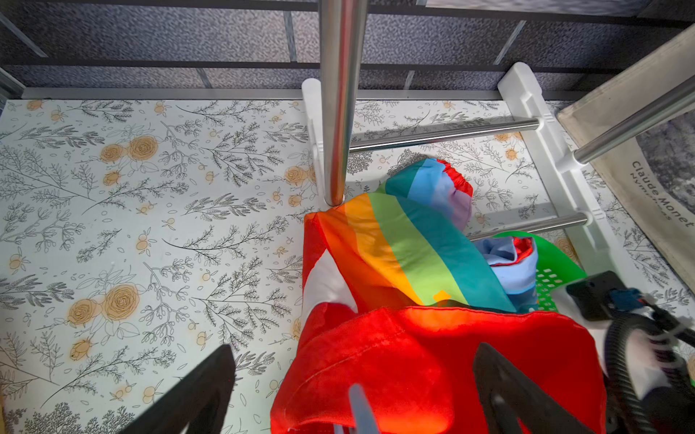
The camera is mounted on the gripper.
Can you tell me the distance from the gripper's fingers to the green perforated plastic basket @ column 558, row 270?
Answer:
About 28.5 cm
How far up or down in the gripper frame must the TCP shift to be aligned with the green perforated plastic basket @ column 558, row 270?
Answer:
8.3 cm down
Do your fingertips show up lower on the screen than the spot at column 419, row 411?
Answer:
No
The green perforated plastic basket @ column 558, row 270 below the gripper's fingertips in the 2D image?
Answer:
No
